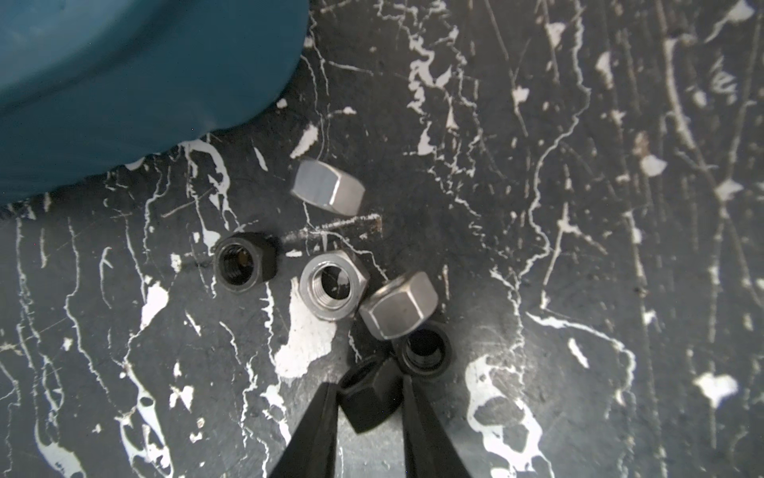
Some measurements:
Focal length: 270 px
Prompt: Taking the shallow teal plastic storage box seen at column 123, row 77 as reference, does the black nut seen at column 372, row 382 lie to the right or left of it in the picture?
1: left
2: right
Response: 2

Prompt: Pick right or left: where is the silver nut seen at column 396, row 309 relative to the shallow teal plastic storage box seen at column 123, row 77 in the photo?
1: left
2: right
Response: 2

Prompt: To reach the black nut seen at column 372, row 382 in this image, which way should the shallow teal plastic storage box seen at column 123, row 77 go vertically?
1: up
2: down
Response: 2

